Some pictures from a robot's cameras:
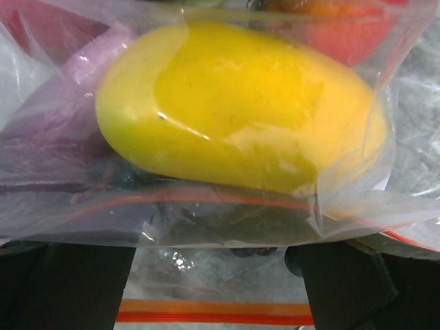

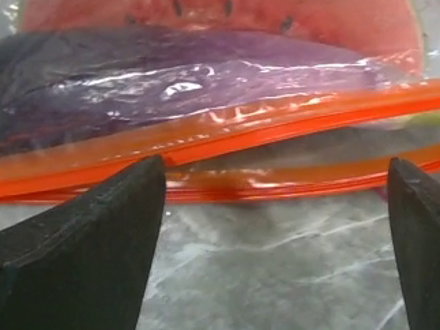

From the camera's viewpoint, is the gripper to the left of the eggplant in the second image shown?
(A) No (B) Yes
A
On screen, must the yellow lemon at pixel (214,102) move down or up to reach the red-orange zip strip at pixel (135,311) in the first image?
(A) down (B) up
A
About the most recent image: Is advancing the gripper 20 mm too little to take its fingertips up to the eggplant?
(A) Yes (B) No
A
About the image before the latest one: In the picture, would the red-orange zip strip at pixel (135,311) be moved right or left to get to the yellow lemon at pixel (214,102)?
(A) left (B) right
B
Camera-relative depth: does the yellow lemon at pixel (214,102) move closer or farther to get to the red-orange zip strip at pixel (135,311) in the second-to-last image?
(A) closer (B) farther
B
